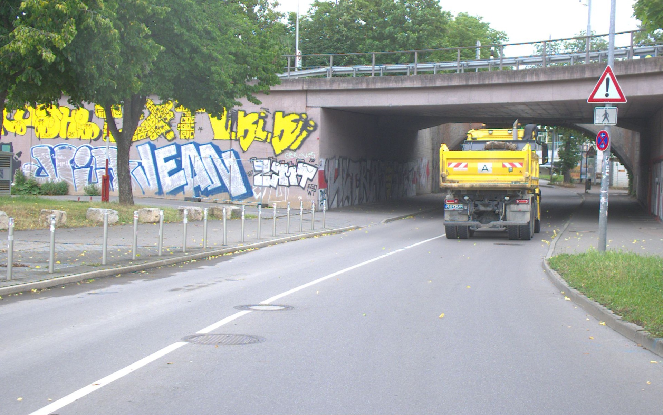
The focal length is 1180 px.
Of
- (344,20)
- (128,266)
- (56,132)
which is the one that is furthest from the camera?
(344,20)

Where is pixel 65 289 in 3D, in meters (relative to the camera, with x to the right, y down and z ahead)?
(-3.84, 1.24, 17.25)

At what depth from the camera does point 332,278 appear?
20.2 meters

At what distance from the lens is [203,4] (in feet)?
116

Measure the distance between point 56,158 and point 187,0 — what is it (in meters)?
22.3

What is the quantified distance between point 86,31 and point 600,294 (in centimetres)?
2014

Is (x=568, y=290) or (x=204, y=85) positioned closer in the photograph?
(x=568, y=290)

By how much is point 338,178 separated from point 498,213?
19.1 metres

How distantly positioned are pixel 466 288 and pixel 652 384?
29.4 feet

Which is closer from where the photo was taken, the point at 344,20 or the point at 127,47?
the point at 127,47

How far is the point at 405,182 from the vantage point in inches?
2744

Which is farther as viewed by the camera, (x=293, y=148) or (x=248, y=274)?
(x=293, y=148)

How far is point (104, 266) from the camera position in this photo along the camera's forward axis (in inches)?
801

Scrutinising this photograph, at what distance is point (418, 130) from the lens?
73.3 m

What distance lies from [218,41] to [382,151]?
26264 mm

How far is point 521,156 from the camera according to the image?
32.5 metres

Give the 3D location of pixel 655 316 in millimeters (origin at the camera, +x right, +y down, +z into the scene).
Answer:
(3571, 1226, 12960)

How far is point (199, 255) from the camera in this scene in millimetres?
24486

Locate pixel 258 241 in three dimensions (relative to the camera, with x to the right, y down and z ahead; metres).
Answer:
(-1.79, 0.96, 29.96)

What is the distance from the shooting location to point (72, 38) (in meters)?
28.3

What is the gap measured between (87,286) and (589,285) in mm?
7444

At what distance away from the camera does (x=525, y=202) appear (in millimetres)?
33034

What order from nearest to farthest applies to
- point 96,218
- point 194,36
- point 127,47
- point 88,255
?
point 88,255 < point 127,47 < point 96,218 < point 194,36
